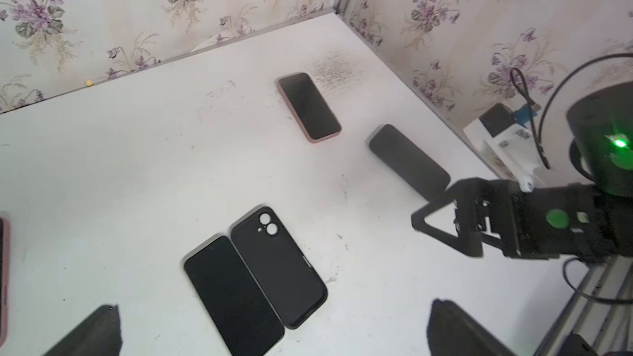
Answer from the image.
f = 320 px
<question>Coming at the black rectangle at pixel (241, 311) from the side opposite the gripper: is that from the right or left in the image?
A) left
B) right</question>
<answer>A</answer>
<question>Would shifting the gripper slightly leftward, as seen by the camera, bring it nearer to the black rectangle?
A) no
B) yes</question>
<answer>B</answer>
